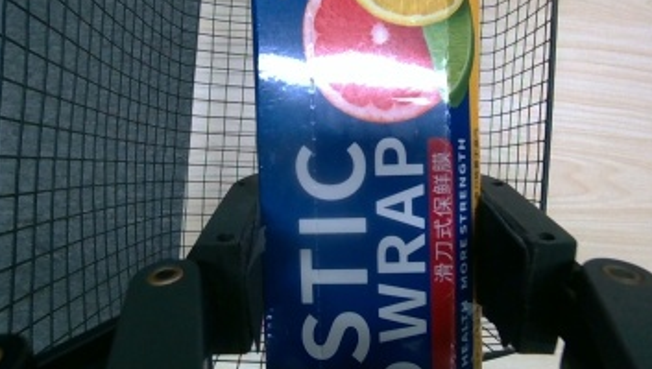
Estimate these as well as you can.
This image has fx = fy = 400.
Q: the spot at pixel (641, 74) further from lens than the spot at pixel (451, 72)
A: yes
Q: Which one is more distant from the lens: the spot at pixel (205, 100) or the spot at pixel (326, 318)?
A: the spot at pixel (205, 100)
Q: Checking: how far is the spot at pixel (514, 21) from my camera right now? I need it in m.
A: 0.359 meters
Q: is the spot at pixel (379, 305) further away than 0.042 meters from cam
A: yes
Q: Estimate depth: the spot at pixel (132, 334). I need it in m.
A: 0.055 meters
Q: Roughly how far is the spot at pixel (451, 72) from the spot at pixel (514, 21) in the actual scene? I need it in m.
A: 0.348 meters
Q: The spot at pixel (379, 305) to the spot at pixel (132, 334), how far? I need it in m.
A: 0.041 meters
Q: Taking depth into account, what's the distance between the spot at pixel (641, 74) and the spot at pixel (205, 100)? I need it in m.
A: 0.404 meters
